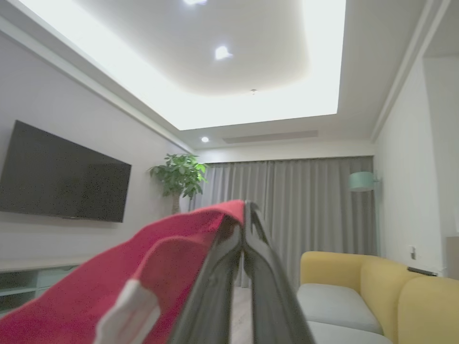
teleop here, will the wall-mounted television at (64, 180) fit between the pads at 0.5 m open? No
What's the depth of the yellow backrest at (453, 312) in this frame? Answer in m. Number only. 0.73
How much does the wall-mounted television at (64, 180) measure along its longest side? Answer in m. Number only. 1.15
